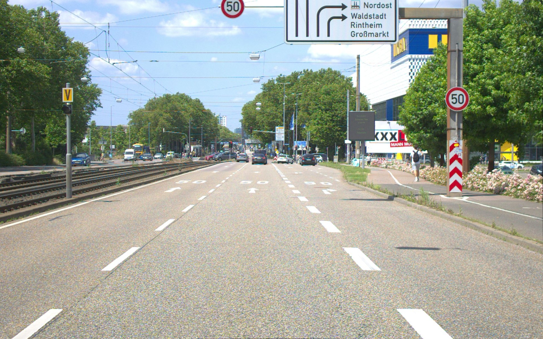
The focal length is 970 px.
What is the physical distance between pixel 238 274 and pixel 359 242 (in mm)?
4886

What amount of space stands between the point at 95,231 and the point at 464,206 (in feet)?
39.0

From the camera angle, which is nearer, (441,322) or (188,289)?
(441,322)

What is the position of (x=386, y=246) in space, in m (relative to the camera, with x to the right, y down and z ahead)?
(1.95, 1.34, 16.16)

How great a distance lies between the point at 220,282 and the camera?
11.5 m

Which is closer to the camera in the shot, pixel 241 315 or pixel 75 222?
pixel 241 315

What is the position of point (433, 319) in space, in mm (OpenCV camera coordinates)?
(1557, 1446, 9186)

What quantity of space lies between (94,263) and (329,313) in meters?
4.87

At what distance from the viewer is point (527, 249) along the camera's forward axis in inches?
646

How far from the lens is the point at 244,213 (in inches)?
960

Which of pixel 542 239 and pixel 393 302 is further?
pixel 542 239

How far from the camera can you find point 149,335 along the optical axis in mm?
8225

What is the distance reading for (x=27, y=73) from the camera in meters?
78.6

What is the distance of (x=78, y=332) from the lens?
8.34 meters

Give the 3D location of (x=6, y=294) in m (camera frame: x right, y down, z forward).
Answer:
(-2.83, 1.37, 10.40)

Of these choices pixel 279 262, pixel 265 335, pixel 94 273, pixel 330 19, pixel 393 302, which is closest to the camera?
pixel 265 335

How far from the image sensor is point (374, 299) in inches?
408

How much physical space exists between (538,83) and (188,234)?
46.2 feet

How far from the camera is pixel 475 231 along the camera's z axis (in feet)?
65.1

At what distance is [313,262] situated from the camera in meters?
13.7

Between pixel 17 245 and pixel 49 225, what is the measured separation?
13.6 ft

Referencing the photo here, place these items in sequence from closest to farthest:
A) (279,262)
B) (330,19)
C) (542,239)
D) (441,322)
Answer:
1. (441,322)
2. (279,262)
3. (542,239)
4. (330,19)

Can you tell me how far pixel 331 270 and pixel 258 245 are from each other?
3.41m
